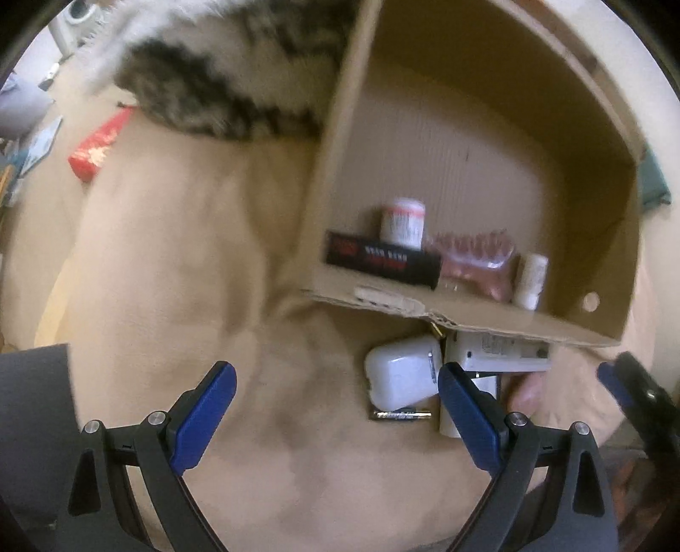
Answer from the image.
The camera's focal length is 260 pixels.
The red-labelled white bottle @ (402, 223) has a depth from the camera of 0.15m.
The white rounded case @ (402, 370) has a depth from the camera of 0.14m.
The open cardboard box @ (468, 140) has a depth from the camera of 0.17m.
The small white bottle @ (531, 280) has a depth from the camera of 0.17m.
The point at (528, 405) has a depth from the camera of 0.16m.
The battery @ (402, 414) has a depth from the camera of 0.15m.
